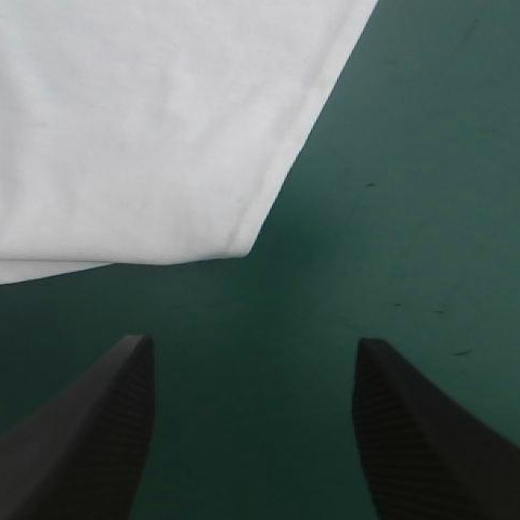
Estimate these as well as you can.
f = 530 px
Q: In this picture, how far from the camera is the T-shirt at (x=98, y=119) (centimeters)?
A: ~24.2 cm
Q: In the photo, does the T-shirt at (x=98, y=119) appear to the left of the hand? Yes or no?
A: yes
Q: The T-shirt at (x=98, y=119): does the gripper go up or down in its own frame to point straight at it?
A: up
